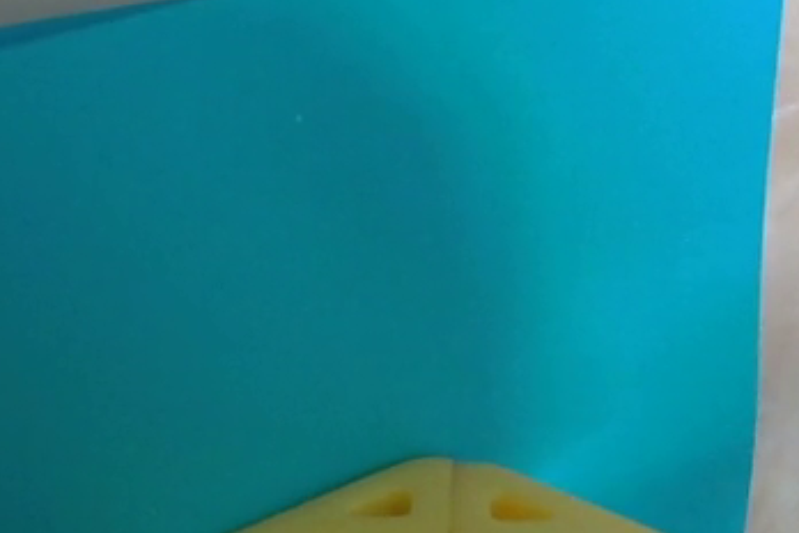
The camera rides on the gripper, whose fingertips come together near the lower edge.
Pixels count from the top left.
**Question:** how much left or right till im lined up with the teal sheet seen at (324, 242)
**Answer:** left: 1.1 centimeters

